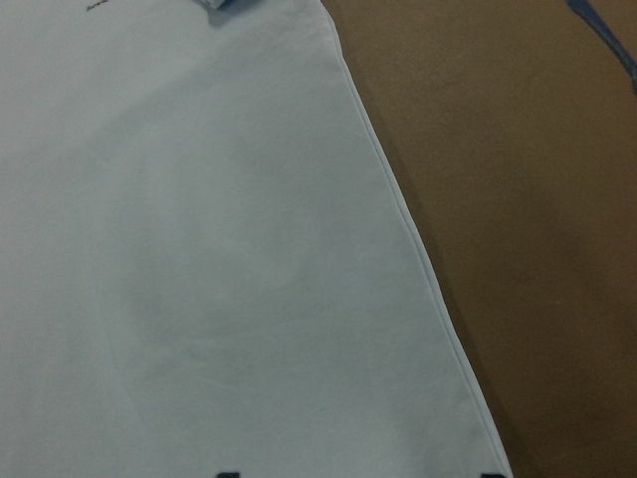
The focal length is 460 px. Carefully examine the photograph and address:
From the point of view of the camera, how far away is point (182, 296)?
272mm

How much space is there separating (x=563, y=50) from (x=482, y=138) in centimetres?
6.9

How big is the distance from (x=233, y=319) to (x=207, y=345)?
20 millimetres

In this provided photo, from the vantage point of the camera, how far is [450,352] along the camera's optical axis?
8.71 inches

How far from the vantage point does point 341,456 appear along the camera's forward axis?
0.721 ft

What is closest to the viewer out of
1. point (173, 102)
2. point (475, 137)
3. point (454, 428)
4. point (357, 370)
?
point (454, 428)

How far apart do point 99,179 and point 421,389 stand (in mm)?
252

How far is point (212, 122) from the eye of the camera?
0.31m

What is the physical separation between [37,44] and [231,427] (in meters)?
0.36

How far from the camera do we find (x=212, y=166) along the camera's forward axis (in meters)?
0.30

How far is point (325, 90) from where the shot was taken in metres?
0.29

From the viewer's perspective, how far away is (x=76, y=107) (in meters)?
0.35

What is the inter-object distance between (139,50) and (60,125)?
0.274ft

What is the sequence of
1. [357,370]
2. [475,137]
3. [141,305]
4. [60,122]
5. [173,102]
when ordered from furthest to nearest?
[60,122] > [173,102] > [141,305] > [475,137] > [357,370]

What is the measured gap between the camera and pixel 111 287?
288 millimetres

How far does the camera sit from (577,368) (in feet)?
0.67

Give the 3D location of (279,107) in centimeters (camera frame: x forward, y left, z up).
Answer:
(29.8, 2.6, 8.4)

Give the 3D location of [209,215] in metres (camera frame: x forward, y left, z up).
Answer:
(0.285, 0.068, 0.014)

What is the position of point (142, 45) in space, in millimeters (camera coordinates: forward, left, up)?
(352, 136, 147)

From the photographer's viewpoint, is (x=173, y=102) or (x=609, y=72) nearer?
(x=609, y=72)

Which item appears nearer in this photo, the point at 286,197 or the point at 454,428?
the point at 454,428

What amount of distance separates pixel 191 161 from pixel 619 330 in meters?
0.26

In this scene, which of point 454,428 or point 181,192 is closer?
point 454,428
